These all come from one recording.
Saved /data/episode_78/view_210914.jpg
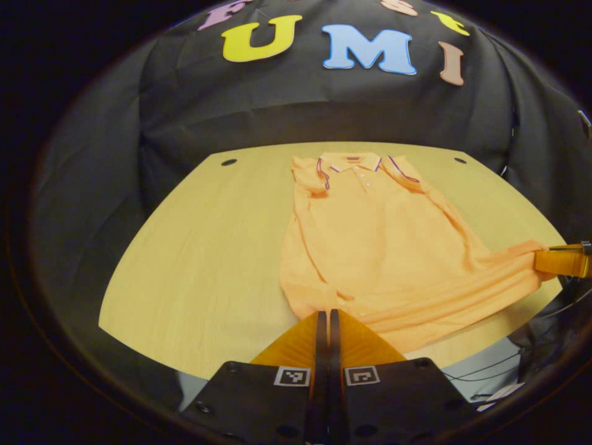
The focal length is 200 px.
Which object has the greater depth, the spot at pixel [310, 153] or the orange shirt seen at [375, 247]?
the spot at pixel [310, 153]
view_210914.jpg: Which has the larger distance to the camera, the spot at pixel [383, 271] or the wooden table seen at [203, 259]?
the wooden table seen at [203, 259]
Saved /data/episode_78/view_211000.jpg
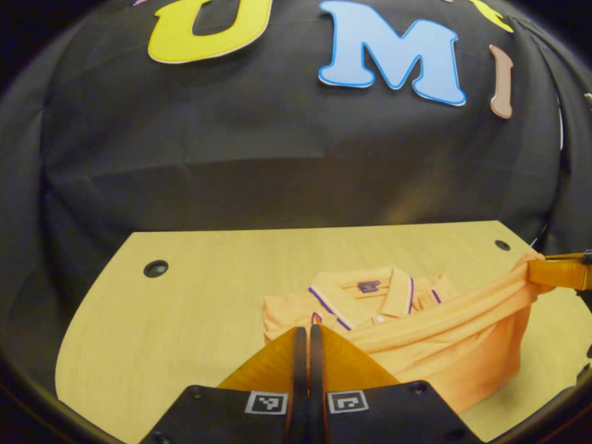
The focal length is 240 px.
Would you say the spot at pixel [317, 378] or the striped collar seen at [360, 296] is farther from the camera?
the striped collar seen at [360, 296]
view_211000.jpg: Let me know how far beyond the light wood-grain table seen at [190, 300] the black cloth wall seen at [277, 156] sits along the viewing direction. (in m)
0.133 meters
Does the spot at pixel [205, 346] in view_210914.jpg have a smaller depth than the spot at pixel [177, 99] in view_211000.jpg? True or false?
true
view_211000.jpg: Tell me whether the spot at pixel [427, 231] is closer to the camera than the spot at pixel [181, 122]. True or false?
false
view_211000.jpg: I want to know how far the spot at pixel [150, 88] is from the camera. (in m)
0.365 meters
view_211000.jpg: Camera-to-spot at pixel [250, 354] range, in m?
0.251 meters
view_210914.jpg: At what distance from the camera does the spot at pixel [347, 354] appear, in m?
0.080 meters
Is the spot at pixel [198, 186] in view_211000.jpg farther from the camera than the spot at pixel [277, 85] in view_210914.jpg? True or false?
false
